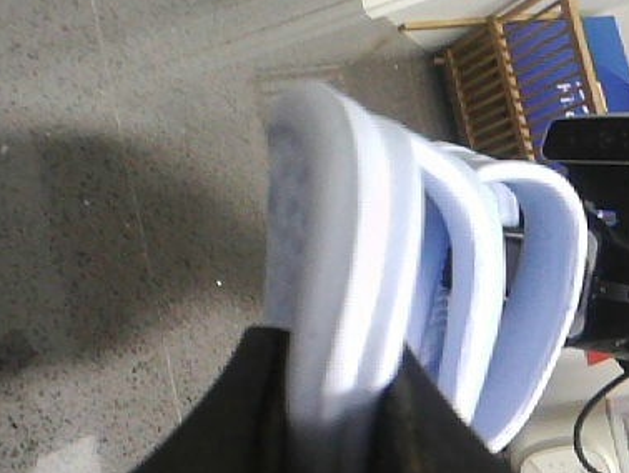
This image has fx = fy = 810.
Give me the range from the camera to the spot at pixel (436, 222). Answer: 17.4 cm
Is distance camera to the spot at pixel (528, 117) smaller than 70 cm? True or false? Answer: false
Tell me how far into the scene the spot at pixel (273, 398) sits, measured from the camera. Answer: 10.1 cm
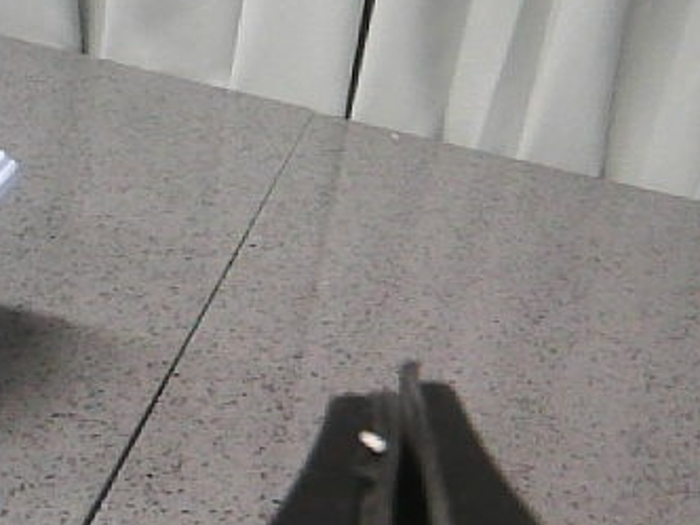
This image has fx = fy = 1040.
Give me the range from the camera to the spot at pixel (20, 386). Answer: 43.4 cm
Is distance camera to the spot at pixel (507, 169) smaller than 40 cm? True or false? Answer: false
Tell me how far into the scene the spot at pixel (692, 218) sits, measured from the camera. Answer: 71.5 cm
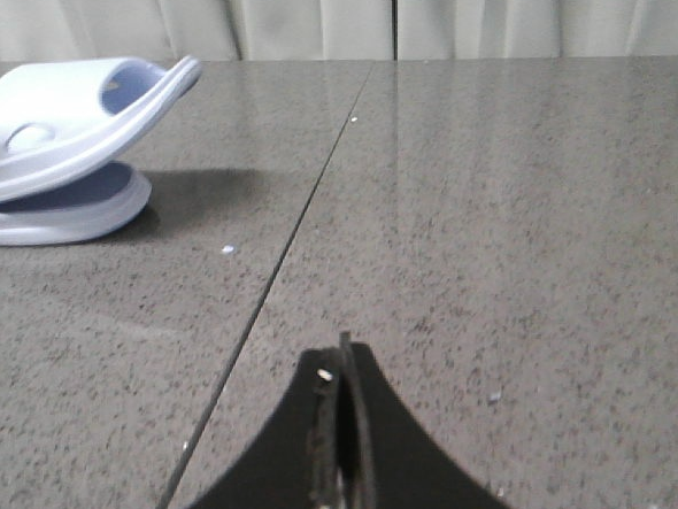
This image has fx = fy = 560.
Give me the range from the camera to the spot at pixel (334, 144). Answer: 47.7 cm
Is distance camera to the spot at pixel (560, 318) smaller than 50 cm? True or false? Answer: true
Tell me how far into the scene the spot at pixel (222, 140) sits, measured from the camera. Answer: 49.6 cm
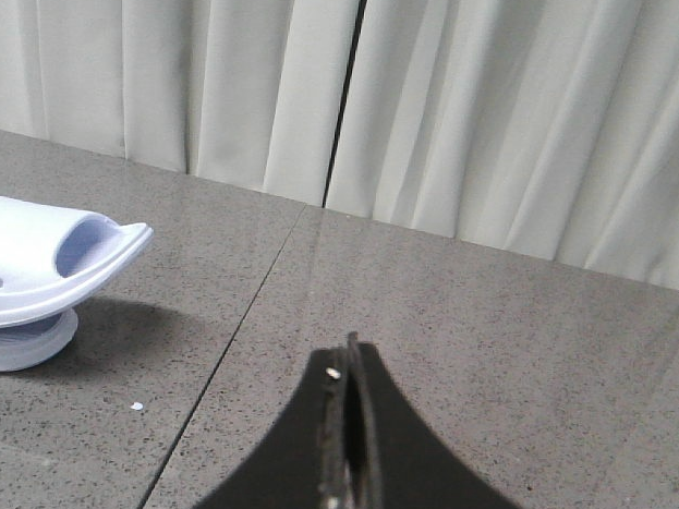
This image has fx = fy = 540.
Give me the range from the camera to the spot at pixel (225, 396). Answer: 39.3 cm
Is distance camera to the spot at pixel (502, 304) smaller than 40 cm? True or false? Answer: false
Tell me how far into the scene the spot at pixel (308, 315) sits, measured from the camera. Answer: 50.8 cm
